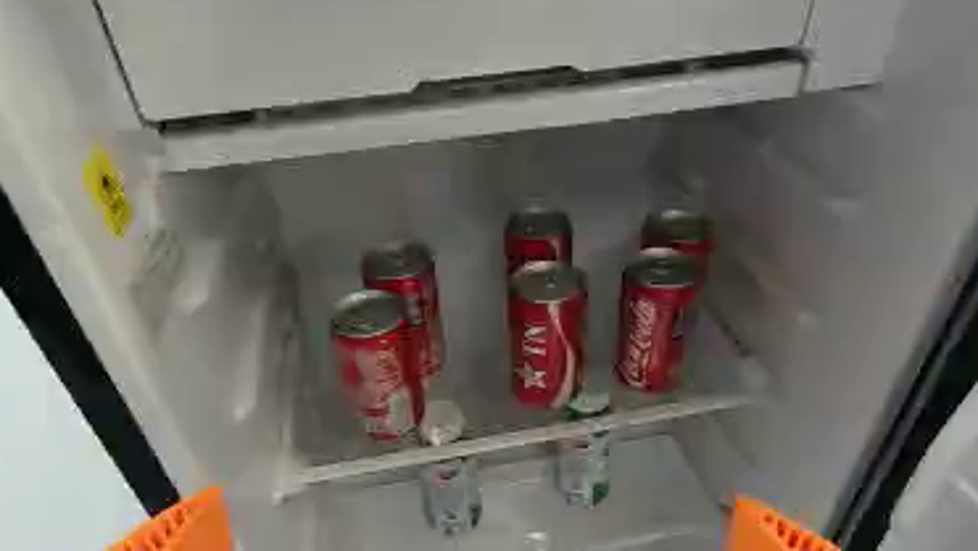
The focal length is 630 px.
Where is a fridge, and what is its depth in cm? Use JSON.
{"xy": [225, 9], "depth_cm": 26.3}
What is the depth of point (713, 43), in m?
0.319
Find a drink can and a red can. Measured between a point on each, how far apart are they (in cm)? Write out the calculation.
Drink can: at (657, 286), depth ≈ 44.7 cm
Red can: at (546, 288), depth ≈ 44.9 cm
Difference in the image plane ≈ 7.8 cm
Depth difference = 44.9 − 44.7 = 0.2 cm
Distance = √(difference in the image plane² + depth difference²) = √(7.8² + 0.2²) = 7.8 cm
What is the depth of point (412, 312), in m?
0.485
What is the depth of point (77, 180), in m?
0.245
